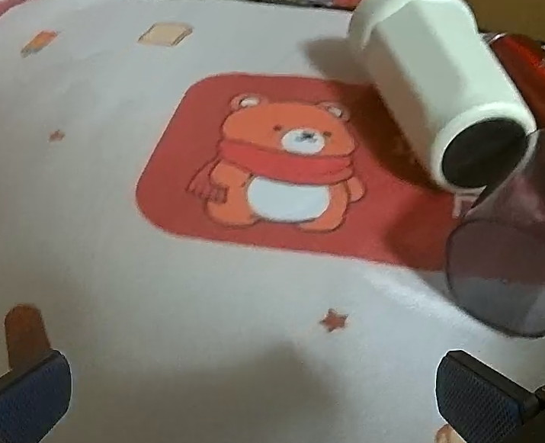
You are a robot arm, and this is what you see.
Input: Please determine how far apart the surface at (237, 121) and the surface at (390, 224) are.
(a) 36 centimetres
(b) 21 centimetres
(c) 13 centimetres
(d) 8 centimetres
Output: c
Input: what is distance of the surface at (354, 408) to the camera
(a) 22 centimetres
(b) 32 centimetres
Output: a
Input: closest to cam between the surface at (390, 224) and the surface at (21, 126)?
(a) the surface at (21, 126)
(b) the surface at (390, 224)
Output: b
